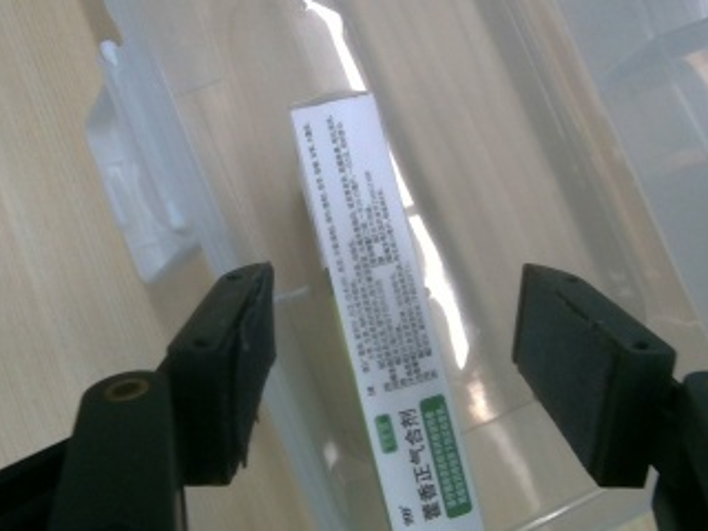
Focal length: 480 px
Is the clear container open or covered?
Open at the top

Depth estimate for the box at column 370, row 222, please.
14.8 centimetres

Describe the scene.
A long white box with green panels and dark Chinese text lies inside a clear plastic container. The container rests on a light wood-look surface and has bright reflections on it. Two black gripper fingers reach in from the lower left and right, on either side of the box.

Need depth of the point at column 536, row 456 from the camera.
24.4 centimetres

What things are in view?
A white and green printed box, a clear plastic container, a light wood-look surface and two black gripper fingers.

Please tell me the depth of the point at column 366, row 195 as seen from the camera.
14.8 centimetres

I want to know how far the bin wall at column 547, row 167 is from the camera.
25.5 centimetres

